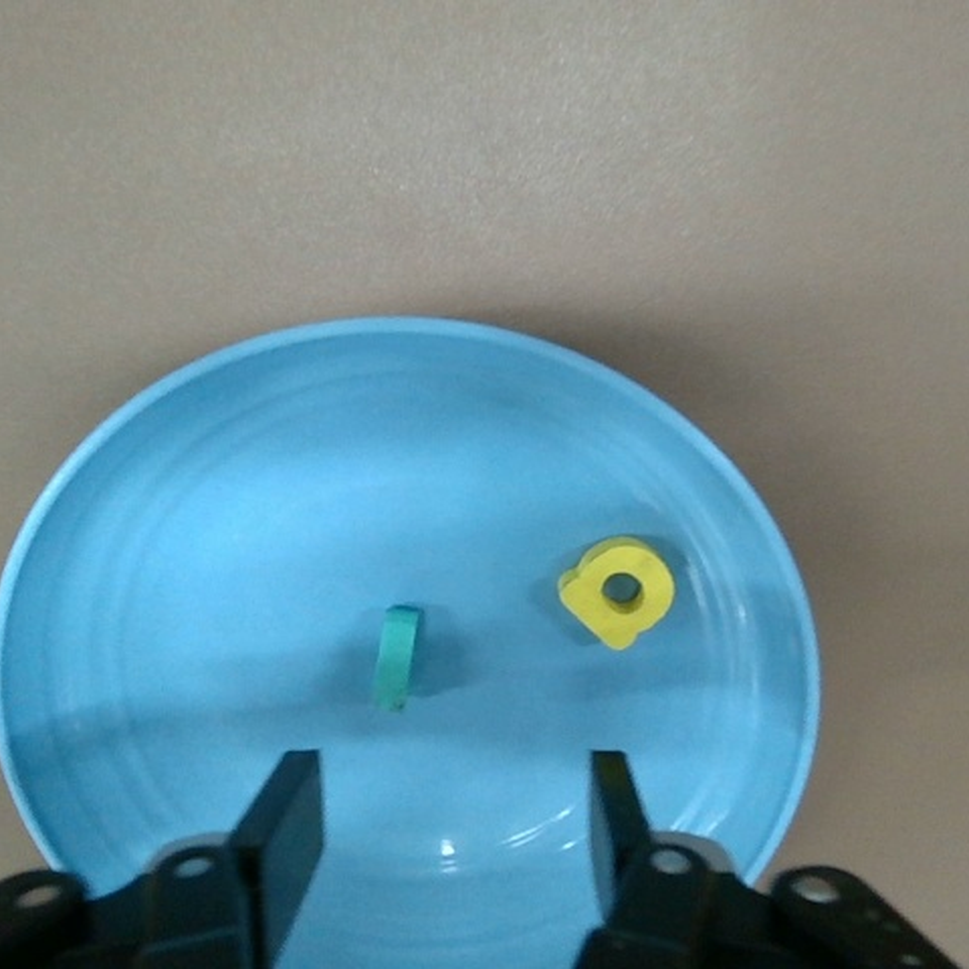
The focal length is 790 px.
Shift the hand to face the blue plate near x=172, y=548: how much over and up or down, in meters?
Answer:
left by 0.071 meters, up by 0.046 meters
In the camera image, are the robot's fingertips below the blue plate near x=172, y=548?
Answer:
yes
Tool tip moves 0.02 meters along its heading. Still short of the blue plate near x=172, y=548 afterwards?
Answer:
yes
